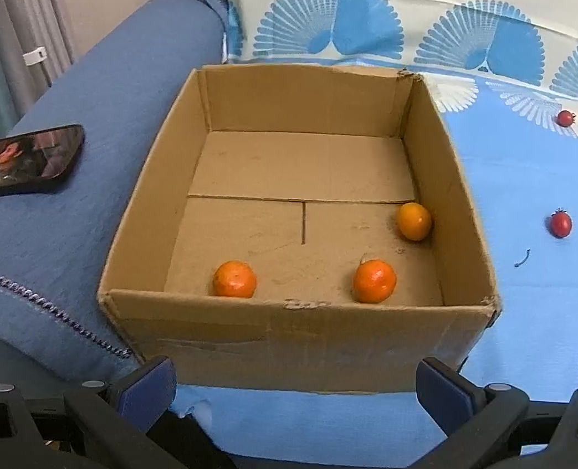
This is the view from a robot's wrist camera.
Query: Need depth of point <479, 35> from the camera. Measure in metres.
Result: 0.646 metres
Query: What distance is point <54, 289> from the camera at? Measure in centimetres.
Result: 26.7 centimetres
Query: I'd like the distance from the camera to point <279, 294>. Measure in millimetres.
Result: 384 millimetres
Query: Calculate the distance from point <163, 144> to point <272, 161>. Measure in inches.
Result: 6.3 inches
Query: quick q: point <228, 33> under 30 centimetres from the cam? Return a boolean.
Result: false
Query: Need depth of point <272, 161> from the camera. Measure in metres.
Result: 0.509 metres
